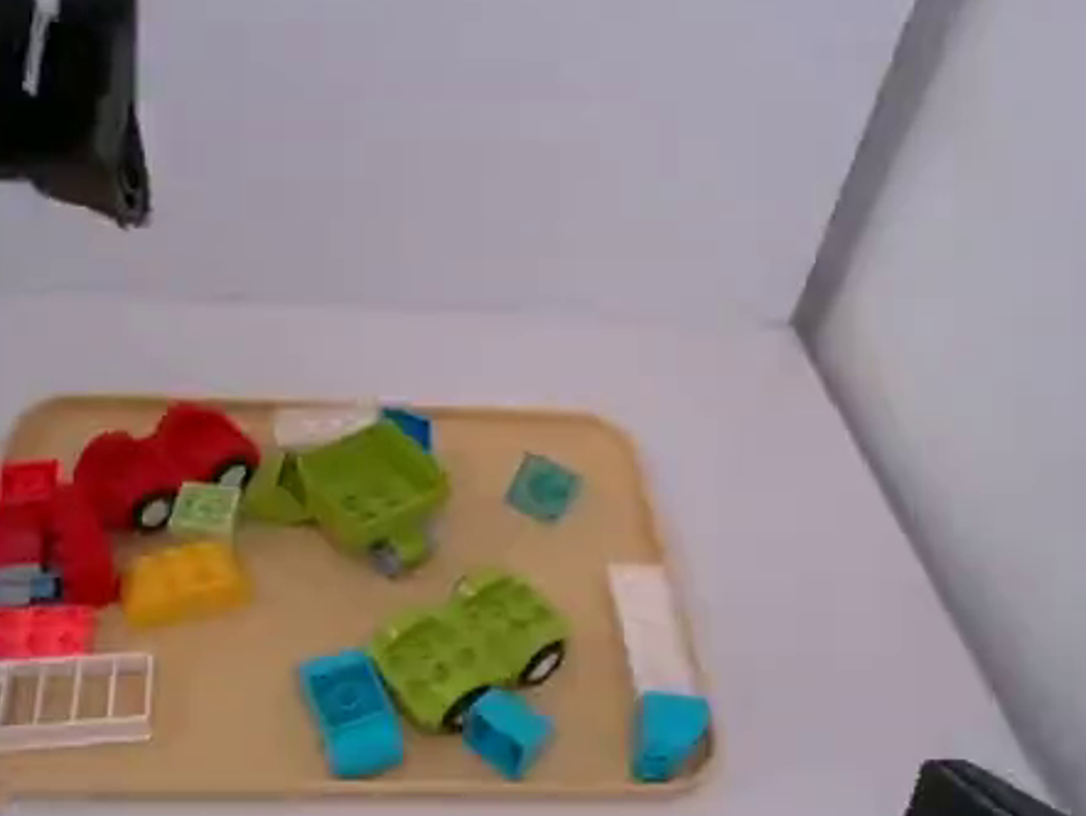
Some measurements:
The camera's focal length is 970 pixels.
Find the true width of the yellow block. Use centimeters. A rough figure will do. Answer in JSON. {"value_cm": 4}
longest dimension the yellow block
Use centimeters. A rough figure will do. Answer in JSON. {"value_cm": 6}
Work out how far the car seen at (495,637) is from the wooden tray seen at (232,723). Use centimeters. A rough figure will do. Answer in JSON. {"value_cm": 13}
